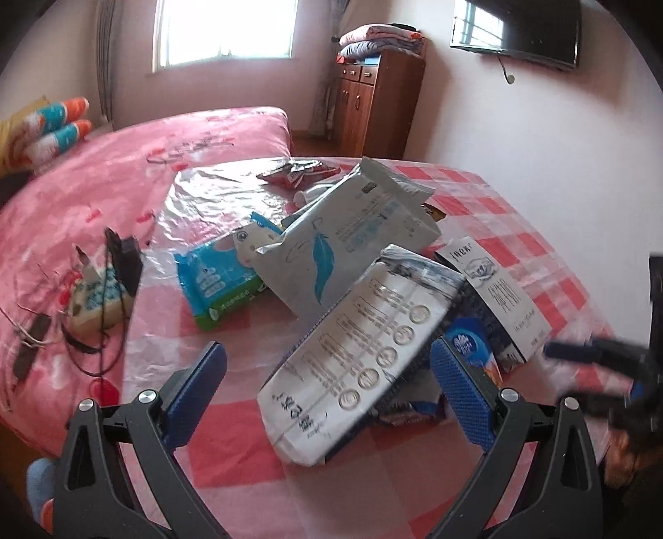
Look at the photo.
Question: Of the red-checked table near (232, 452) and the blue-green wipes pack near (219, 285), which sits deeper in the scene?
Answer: The blue-green wipes pack.

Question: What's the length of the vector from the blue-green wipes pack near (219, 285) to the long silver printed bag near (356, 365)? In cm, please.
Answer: 11.2 centimeters.

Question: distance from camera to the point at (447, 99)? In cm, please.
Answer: 103.5 centimeters.

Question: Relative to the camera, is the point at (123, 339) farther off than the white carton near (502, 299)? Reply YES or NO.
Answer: YES.

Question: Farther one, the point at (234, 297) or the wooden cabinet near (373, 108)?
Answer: The wooden cabinet near (373, 108).

